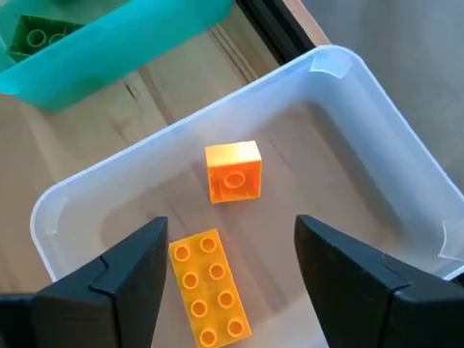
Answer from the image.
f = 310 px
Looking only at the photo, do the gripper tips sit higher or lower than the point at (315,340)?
higher
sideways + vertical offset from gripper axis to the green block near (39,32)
left: 129 mm and up: 73 mm
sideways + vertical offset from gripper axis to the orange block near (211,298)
left: 7 mm and down: 73 mm
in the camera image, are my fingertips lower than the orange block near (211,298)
no
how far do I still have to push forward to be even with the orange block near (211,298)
47 mm
